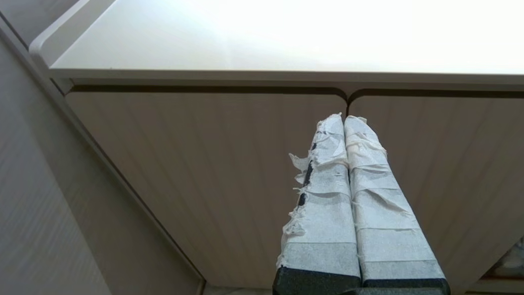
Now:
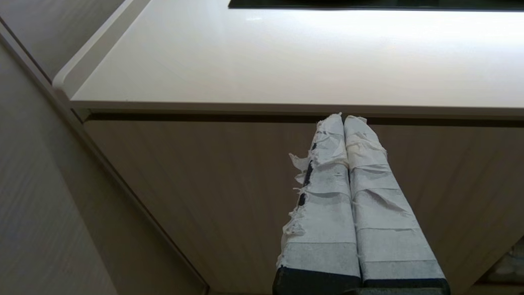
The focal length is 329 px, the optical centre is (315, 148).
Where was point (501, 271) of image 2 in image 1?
[508, 265]
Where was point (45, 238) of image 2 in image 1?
[25, 221]
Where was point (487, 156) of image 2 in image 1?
[500, 132]
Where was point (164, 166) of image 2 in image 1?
[154, 144]
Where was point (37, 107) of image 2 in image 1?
[15, 77]
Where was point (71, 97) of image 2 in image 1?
[50, 65]
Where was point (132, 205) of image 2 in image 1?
[122, 191]
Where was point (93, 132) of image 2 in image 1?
[77, 106]
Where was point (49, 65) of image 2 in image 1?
[28, 33]
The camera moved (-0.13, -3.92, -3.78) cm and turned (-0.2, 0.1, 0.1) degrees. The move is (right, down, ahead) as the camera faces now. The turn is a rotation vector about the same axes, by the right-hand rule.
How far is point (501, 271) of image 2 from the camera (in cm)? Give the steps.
In image 1: (508, 265)
Lens distortion: small
With the camera's turn undone = (508, 265) rotated by (0.2, -0.1, -0.1) degrees = (507, 263)
Shift in y = 263 − 271 = -8 px, too small to triangulate
Depth by eye ≈ 104.3 cm
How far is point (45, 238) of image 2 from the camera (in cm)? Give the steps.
In image 1: (25, 221)
Lens distortion: small
With the camera's turn undone = (25, 221) rotated by (0.2, -0.1, -0.1) degrees = (24, 220)
Shift in x = 24 − 45 = -21 px
Pixels from centre = 24 − 315 = -291 px
Depth = (focal length × move right − pixels from centre × move ahead) ÷ shift = (329 × (-0.13) − (-291) × (-3.78)) ÷ (-21) = (-42.77 − 1099.98) ÷ (-21) = -1142.75 ÷ (-21) = 54.4 cm
